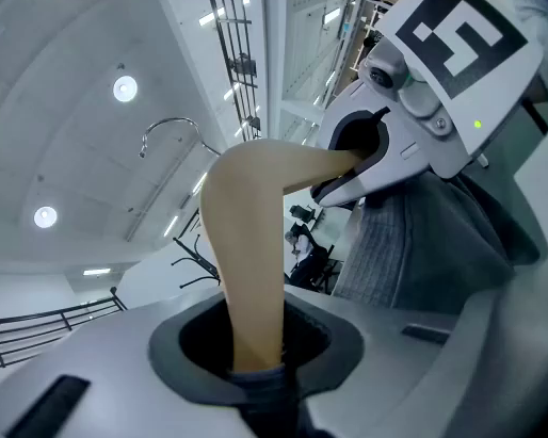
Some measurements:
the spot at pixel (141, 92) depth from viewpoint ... 2.720 metres.
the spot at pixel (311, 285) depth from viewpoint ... 2.586 metres.
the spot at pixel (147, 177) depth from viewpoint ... 4.630 metres.
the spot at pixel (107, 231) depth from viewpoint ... 3.922 metres.
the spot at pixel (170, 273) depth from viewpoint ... 2.819 metres.
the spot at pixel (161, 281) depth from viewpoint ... 2.778 metres.
